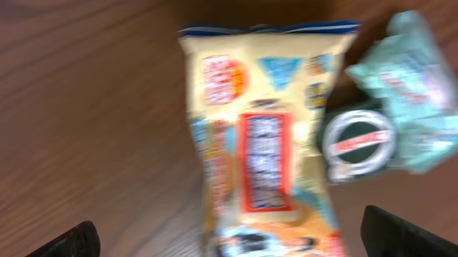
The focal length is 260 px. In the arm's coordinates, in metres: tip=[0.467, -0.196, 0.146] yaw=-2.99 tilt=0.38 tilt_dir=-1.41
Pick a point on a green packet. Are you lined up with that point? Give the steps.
Green packet: pixel (402, 74)
Spot straight below the gripper: (222, 179)
Gap right in the picture ≈ 0.139 m
Gap up in the picture ≈ 0.085 m
Picture right, in the arm's axes = (cos(yaw), sin(yaw)) = (cos(-2.99), sin(-2.99)) = (-0.989, -0.151)
Picture up, in the arm's axes = (-sin(yaw), cos(yaw)) = (0.151, -0.989)
Move = gap right · picture right + gap up · picture up = 0.139 · (-0.989, -0.151) + 0.085 · (0.151, -0.989) = (-0.125, -0.105) m
New position = tip + move = (0.467, -0.196) + (-0.125, -0.105) = (0.342, -0.301) m
Length of the move = √((-0.125)² + (-0.105)²) = 0.163 m
Lined up (within 0.02 m)? 0.163 ≥ 0.02, so no
